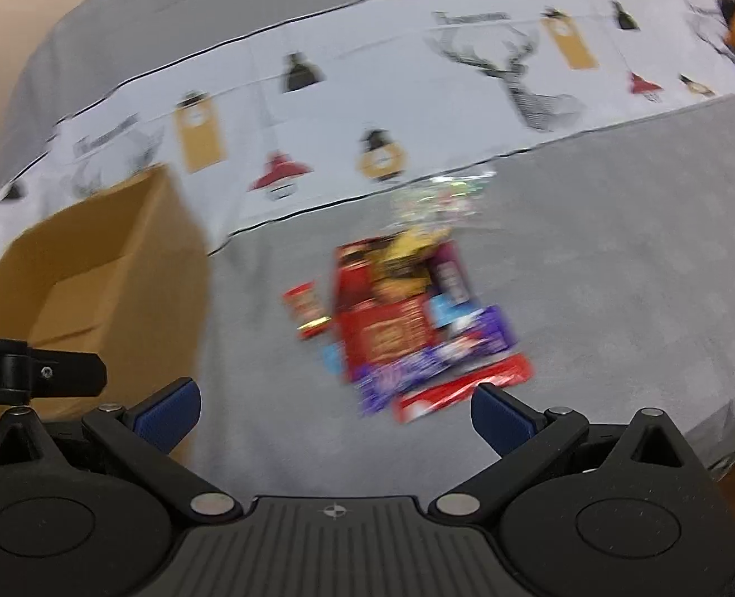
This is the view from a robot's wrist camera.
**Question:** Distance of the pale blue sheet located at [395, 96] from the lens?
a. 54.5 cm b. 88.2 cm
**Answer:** a. 54.5 cm

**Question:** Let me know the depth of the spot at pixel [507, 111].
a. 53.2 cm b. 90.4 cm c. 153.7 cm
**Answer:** a. 53.2 cm

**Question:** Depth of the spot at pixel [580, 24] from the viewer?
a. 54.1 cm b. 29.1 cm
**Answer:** a. 54.1 cm

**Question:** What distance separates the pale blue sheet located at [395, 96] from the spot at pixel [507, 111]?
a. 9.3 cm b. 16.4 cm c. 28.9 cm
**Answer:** b. 16.4 cm

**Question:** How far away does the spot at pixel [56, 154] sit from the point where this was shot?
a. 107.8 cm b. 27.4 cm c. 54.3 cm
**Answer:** c. 54.3 cm

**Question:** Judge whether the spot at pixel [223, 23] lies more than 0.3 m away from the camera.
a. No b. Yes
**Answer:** b. Yes

